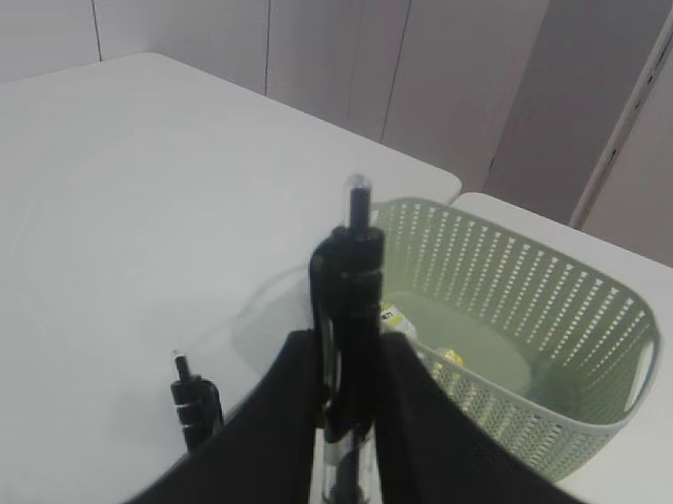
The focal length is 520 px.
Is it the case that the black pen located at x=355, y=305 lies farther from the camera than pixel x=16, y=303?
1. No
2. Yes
1
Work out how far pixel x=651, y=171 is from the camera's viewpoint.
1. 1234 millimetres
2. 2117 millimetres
1
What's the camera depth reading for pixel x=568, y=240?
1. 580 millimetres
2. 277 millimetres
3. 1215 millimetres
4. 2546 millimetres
1
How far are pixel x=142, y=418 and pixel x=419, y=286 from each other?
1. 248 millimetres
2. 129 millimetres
1
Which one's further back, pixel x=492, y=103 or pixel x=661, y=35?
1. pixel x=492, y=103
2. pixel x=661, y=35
1
